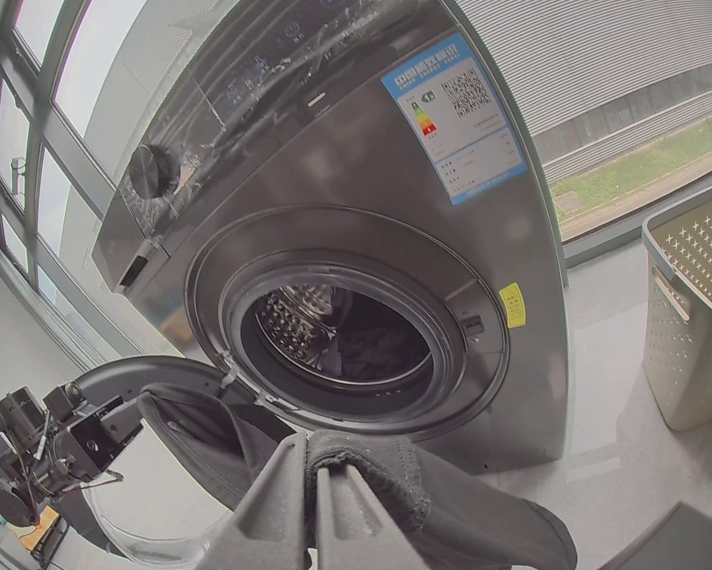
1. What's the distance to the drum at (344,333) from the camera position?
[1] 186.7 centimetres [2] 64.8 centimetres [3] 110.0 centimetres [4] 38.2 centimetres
2
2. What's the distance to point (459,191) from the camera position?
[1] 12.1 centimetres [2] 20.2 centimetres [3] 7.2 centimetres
2
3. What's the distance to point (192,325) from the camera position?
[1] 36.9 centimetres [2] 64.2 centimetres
1
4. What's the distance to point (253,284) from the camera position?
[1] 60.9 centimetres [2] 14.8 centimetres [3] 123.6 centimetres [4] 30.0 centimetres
4
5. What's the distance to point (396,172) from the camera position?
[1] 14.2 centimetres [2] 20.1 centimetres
2
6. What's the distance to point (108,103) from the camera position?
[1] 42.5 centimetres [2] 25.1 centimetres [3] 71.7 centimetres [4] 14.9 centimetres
3
